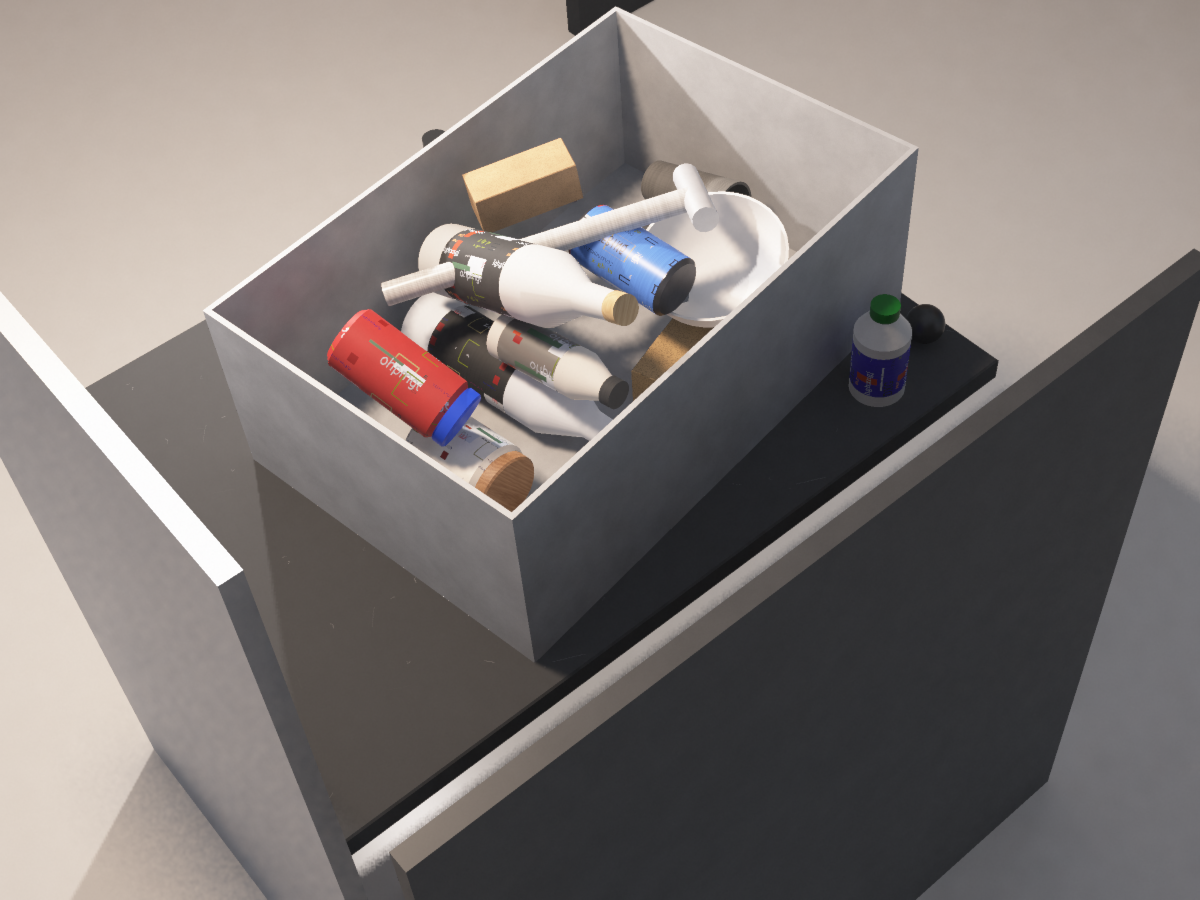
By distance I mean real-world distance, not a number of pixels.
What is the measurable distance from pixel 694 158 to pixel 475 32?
1546mm

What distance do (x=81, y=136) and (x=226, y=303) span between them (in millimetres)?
1785

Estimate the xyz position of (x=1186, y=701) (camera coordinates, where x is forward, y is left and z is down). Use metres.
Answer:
(2.232, -0.800, 0.343)

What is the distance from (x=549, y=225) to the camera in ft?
6.29

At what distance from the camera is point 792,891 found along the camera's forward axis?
1709mm

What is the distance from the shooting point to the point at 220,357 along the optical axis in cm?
159.2

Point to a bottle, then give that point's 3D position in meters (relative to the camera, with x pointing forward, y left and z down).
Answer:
[880, 353], at (1.650, -0.283, -0.097)

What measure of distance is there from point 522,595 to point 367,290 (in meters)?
0.43

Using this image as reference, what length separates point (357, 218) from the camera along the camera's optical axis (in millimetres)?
1645

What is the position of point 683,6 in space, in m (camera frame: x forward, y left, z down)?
(3.318, -0.169, -0.899)

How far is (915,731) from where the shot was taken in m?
1.67

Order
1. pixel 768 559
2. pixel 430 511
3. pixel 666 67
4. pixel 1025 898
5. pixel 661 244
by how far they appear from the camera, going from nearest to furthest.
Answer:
pixel 430 511 < pixel 661 244 < pixel 666 67 < pixel 1025 898 < pixel 768 559

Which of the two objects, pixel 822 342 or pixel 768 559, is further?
pixel 768 559

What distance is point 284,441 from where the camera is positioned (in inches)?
63.67

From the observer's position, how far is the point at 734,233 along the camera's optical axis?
1746 millimetres

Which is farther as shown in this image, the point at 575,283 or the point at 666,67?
the point at 666,67

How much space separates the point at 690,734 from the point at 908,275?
164.7 centimetres

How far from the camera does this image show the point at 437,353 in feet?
5.65
